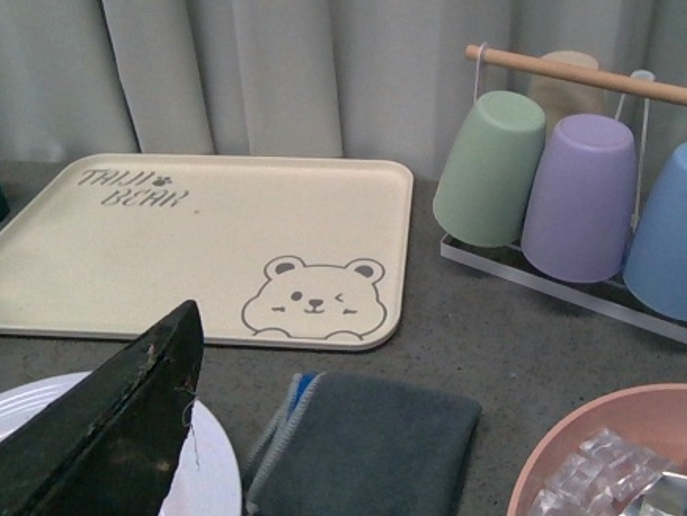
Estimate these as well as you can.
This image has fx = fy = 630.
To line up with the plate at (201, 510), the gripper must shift left.
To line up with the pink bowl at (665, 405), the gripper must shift right.
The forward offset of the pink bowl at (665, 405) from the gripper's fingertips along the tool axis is 14.0 centimeters.
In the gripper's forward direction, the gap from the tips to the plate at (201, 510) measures 12.7 centimeters.
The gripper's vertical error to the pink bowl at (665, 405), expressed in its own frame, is 18.9 centimeters down.
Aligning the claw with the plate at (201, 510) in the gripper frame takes 11.5 centimeters left and 26.0 centimeters down.
